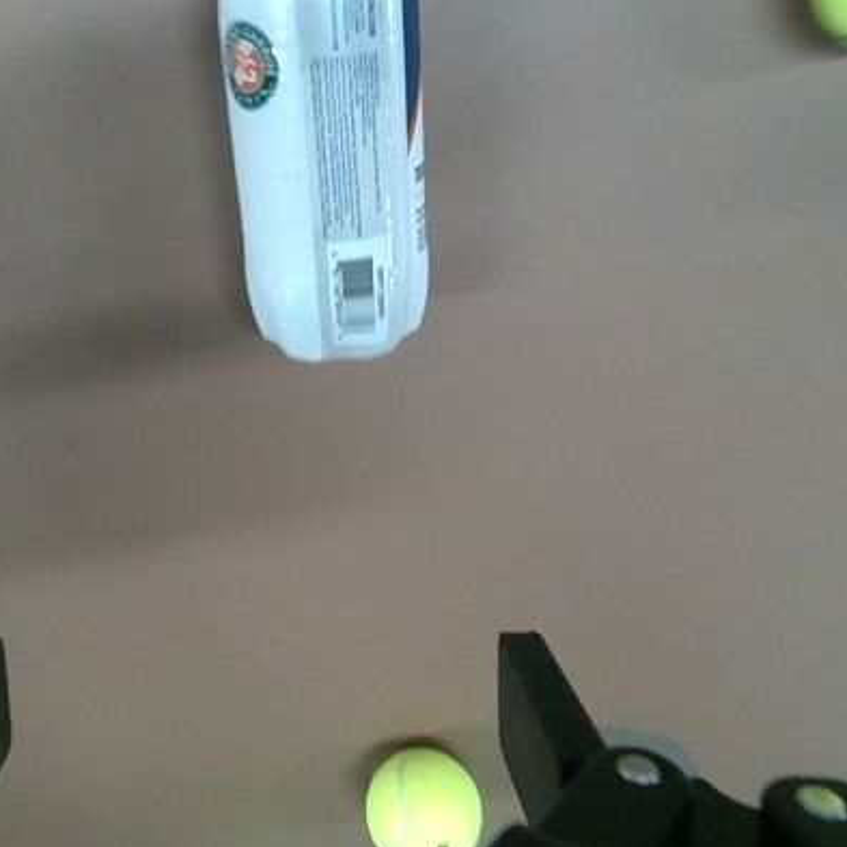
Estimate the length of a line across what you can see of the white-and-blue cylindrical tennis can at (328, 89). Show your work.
Actual size ≈ 7.0 cm
Edges: (225, 94), (419, 85)
Apparent size = √((419 - 225)² + (94 - 85)²) = 194 px
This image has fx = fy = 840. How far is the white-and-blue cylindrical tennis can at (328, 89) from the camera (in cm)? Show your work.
Distance = focal length × actual size / apparent size = 840 × 7.0 / 194 = 30.3 cm
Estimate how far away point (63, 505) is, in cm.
43.6
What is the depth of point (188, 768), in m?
0.520
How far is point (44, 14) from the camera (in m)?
0.335
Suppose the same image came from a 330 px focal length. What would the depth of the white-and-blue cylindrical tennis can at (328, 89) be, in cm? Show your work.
Distance = focal length × actual size / apparent size = 330 × 7.0 / 194 = 11.9 cm
